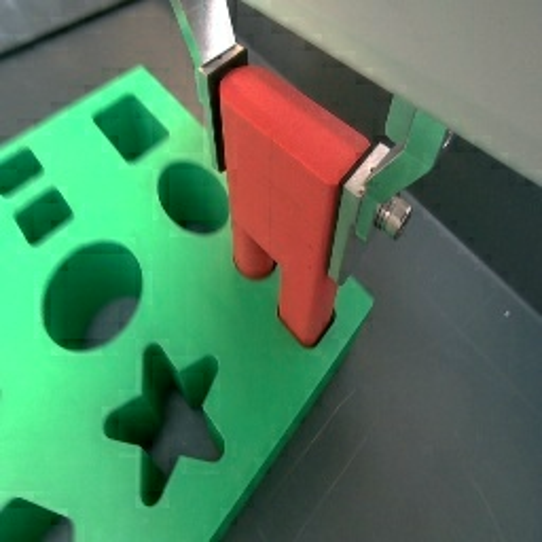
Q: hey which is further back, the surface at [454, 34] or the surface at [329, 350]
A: The surface at [329, 350]
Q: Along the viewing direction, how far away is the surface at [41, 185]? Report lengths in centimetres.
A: 20.9cm
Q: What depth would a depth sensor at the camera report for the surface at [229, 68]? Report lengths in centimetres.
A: 13.4cm
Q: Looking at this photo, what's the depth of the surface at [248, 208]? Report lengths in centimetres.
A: 14.8cm
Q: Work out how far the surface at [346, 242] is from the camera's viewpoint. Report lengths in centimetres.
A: 11.6cm
